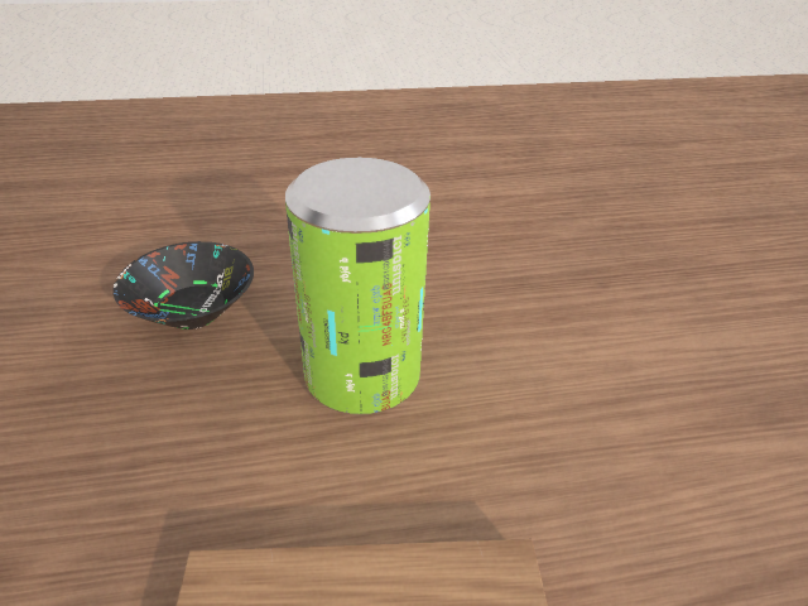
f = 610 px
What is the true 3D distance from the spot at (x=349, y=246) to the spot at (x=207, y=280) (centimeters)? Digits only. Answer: 18.1
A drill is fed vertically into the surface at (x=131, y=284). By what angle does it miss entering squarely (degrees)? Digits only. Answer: 49
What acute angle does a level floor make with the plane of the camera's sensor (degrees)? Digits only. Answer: 52
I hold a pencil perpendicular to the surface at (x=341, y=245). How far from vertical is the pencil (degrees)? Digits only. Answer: 90
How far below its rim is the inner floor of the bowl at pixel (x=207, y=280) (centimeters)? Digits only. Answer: 2.1
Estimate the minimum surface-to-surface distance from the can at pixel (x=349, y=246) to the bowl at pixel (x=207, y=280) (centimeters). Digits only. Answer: 4.9
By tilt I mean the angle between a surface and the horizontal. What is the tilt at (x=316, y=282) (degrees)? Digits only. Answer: 90
